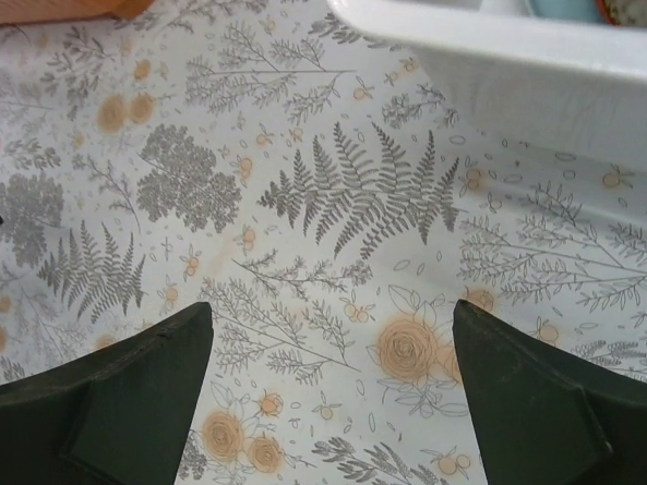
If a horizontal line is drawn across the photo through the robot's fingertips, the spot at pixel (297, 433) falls below it.
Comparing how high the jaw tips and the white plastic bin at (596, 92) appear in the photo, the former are lower.
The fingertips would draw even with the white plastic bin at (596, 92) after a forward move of 4.4 centimetres.
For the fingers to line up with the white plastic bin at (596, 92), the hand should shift 8.2 centimetres to the right.
